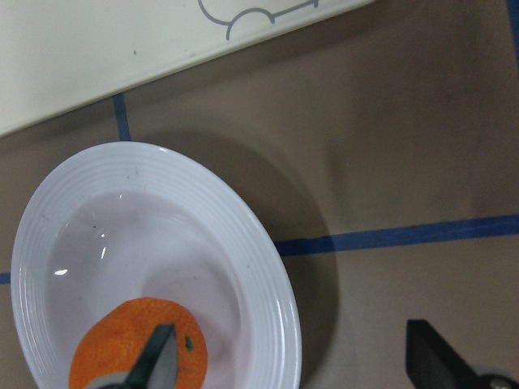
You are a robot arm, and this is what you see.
Tell me the end-effector-frame translation to the round plate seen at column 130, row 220. (Unit: m)
left by 0.100, then up by 0.029, then forward by 0.098
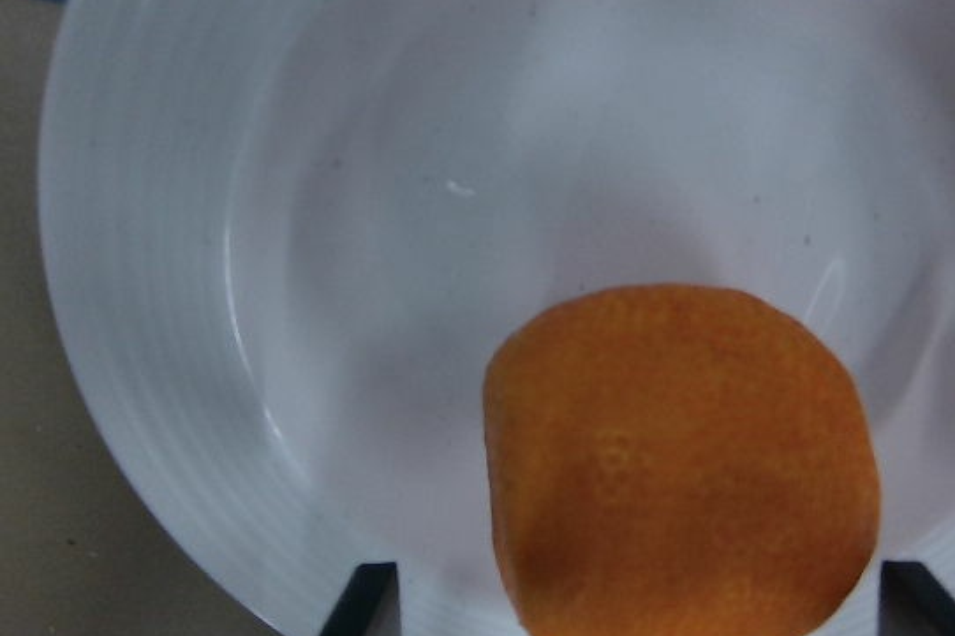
Tell me the end-effector-frame translation to the orange. (Unit: m)
right by 0.006, then up by 0.030, then back by 0.031
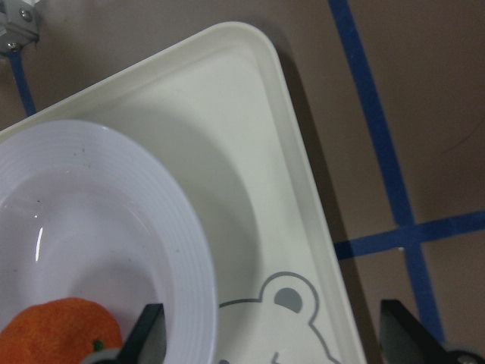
Tell me the end-effector-frame translation to the orange. (Unit: m)
left by 0.115, then down by 0.030, then forward by 0.032
